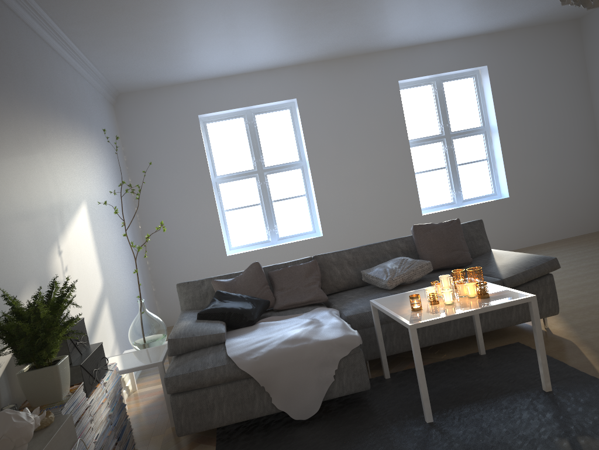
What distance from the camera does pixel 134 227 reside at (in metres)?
5.81

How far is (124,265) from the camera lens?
4877mm

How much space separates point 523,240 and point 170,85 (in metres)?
4.86

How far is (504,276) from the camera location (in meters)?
3.48

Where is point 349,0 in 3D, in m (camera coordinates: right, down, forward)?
(0.43, -2.00, 4.46)

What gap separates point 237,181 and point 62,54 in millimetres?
2738

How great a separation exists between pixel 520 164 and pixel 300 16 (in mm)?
3716

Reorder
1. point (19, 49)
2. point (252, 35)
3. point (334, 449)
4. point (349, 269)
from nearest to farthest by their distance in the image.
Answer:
point (334, 449)
point (19, 49)
point (349, 269)
point (252, 35)

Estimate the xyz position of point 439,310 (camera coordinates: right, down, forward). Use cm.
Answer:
(72, 40, 267)

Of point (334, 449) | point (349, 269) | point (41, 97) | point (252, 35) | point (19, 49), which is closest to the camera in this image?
point (334, 449)

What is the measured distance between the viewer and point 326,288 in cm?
409

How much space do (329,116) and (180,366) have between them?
14.0 ft

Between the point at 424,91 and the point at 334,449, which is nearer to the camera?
the point at 334,449

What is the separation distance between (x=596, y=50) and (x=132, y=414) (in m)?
6.80

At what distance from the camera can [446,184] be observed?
6889 mm

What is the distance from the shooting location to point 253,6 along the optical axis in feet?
13.7

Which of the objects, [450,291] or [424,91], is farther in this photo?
[424,91]

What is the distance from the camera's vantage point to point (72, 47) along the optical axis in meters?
4.24

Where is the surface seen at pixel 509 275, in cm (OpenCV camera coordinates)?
(141, 28, 349)

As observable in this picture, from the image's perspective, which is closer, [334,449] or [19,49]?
[334,449]

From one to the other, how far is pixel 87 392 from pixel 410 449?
150 cm

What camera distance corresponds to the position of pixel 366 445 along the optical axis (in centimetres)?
245

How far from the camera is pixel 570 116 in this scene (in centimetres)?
682
